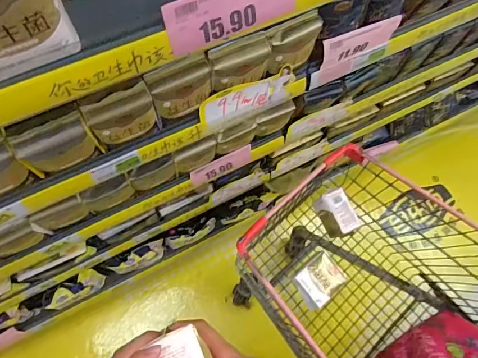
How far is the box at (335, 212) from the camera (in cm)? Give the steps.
Endpoints: (326, 191), (350, 233)
Real size ≈ 12.3 cm
Size in the image = sqrt((350 - 326)^2 + (233 - 191)^2) = 48 px
Focal length ≈ 380 px
Depth = focal length * real size / size in the image = 380 * 12.3 / 48 = 97.4 cm
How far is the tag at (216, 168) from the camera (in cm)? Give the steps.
Endpoints: (190, 180), (251, 153)
Real size ≈ 14.9 cm
Size in the image = sqrt((251 - 190)^2 + (180 - 153)^2) = 67 px
Depth = focal length * real size / size in the image = 380 * 14.9 / 67 = 84.5 cm
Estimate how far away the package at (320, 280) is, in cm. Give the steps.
Endpoints: (302, 299), (338, 266)
Real size ≈ 11.9 cm
Size in the image = sqrt((338 - 302)^2 + (299 - 266)^2) = 49 px
Depth = focal length * real size / size in the image = 380 * 11.9 / 49 = 92.3 cm
